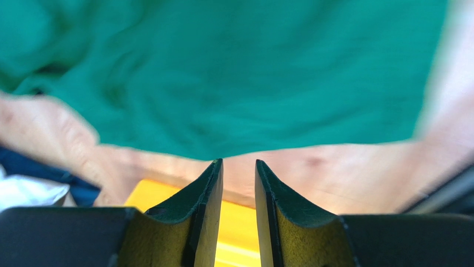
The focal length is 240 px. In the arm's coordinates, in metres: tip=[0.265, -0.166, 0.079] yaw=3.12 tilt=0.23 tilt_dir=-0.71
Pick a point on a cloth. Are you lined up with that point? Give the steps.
Cloth: pixel (201, 80)
Going straight down, the gripper lands at: (254, 106)
Error right in the image ≈ -0.042 m
Error up in the image ≈ 0.021 m
Image right, in the arm's axes = (cos(yaw), sin(yaw)) = (cos(3.12), sin(3.12)) = (-1.000, 0.022)
Image up, in the arm's axes = (-sin(yaw), cos(yaw)) = (-0.022, -1.000)
Move = error right × image right + error up × image up = -0.042 × (-1.000, 0.022) + 0.021 × (-0.022, -1.000) = (0.042, -0.022) m
Target = tip + move = (0.265, -0.166) + (0.042, -0.022) = (0.307, -0.188) m
Length of the move = √(0.042² + (-0.022)²) = 0.047 m
Lined up (within 0.02 m)? 0.047 ≥ 0.02, so no
